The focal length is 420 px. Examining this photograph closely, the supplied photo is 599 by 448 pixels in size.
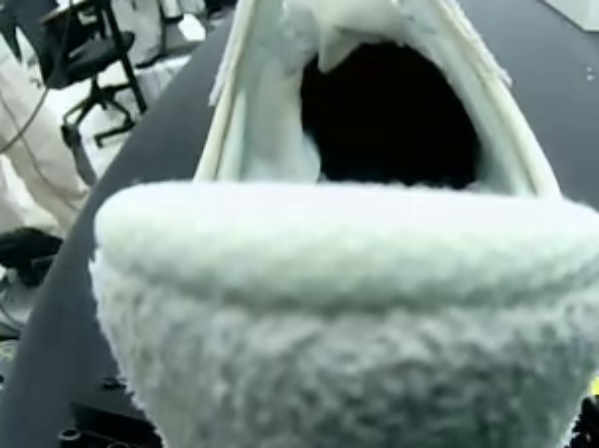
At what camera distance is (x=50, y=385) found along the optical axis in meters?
0.150

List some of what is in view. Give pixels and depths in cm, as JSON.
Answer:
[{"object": "shoe", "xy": [364, 342], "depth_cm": 3.9}]

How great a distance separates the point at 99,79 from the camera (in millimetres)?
2271

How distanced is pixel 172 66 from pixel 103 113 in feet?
2.455

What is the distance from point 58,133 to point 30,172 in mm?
144

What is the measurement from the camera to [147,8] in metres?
2.114

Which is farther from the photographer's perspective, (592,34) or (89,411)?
(592,34)

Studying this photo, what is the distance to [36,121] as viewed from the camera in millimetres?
1010

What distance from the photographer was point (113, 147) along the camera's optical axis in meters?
1.971

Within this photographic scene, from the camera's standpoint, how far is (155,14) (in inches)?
80.69

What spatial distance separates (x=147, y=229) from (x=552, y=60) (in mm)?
333

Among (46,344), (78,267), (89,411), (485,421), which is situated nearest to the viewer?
(485,421)

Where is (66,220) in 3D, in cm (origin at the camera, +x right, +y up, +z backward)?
(-78.3, 0.9, -123.9)

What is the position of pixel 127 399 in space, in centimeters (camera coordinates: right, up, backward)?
(-3.7, -3.6, -7.7)

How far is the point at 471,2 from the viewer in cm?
39.6

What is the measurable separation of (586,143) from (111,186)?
11.24 inches

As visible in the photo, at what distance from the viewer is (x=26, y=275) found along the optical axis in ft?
2.753

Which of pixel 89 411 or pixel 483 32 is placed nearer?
pixel 89 411
